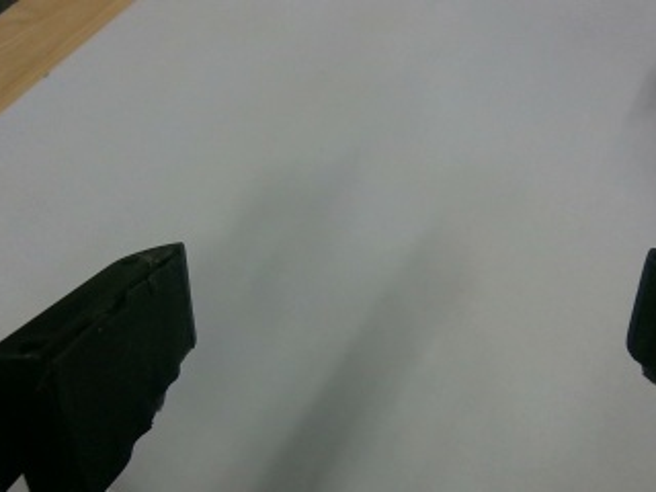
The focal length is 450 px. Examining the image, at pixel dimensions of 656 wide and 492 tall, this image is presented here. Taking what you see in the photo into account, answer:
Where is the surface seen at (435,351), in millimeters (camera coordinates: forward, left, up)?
(221, -55, -54)

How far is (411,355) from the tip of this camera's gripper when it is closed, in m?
0.12

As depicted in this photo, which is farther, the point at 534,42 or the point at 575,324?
the point at 534,42

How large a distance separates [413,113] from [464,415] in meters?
0.18

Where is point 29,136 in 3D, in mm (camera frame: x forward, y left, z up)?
(278, 175, 65)

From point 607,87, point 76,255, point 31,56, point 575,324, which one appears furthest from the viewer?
point 31,56

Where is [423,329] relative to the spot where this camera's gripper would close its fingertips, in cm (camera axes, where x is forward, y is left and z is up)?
(11.4, -2.9, -3.5)

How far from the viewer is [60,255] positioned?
250 mm

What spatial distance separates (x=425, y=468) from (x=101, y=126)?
0.26 metres

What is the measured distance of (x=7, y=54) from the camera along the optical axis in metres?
0.32

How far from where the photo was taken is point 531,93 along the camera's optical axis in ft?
0.92

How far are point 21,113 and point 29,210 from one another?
0.07m

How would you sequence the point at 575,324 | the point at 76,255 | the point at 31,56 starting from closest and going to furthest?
1. the point at 575,324
2. the point at 76,255
3. the point at 31,56

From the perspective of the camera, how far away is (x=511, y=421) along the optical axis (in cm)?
20.7

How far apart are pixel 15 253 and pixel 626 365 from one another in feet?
1.07

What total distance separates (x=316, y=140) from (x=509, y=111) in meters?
0.12

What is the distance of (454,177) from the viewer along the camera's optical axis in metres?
0.26

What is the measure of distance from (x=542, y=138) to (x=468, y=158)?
2.01 inches

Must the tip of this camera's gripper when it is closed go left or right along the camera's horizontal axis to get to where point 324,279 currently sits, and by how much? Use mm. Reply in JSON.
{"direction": "left", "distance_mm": 21}

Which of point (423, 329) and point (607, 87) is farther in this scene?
point (607, 87)

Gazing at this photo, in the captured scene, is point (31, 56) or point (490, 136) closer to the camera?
point (490, 136)

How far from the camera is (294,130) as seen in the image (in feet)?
0.90

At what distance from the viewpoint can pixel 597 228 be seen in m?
0.24

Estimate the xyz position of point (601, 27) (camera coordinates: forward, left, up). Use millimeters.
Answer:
(300, -196, 157)

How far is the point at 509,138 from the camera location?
0.878ft

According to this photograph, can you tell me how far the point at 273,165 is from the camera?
26.7cm

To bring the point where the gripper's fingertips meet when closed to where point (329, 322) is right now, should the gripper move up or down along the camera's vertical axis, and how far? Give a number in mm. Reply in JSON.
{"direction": "down", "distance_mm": 32}
